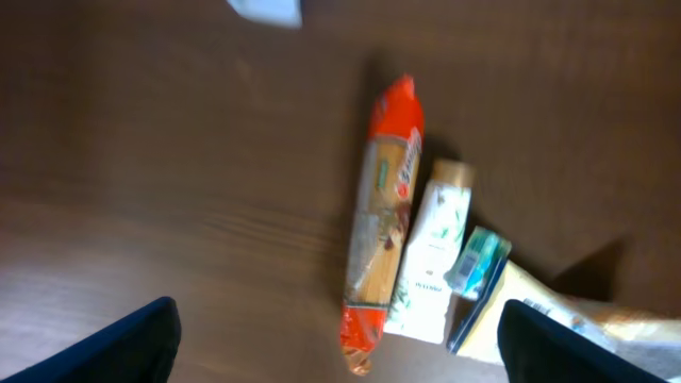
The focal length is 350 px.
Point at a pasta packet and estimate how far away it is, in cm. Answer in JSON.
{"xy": [396, 132], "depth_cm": 36.5}
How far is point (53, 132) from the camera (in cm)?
45.4
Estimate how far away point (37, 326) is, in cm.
44.6
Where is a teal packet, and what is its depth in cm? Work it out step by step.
Location: (487, 248)
Endpoints: (457, 294), (496, 234)
Size in pixels = sqrt((496 - 457)**2 + (294 - 234)**2) = 72 px
Physical size ~ 7.9 cm
Distance = focal length * physical size / size in pixels = 350 * 7.9 / 72 = 38.4 cm
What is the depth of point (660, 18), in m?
0.42
